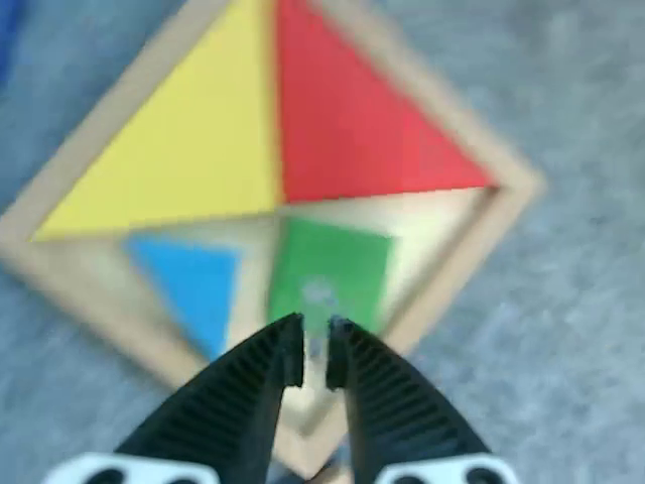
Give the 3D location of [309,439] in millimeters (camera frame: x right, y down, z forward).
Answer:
(-8, 64, 149)

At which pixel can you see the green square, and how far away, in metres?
(333, 266), 0.145 metres

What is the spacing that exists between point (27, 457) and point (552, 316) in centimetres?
18.2

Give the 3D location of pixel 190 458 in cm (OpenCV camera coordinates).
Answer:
(-2.5, 3.7, 7.8)

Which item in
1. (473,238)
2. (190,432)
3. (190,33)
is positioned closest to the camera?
(190,432)

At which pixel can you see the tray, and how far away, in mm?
(504,217), 152 mm

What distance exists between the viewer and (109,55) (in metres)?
0.137

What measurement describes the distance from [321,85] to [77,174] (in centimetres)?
7.5

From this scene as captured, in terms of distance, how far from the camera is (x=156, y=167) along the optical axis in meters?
0.132

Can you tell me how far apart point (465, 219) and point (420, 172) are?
23mm

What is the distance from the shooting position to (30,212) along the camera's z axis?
128mm

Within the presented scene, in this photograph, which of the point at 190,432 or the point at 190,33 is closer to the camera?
the point at 190,432

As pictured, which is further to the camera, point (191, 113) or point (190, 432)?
point (191, 113)

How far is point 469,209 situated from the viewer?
15.3 cm

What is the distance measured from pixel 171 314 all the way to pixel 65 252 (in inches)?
1.36

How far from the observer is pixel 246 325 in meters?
0.145

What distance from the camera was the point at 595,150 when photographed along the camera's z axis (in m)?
0.164

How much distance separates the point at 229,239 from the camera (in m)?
0.142

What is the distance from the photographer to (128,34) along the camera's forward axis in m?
0.137
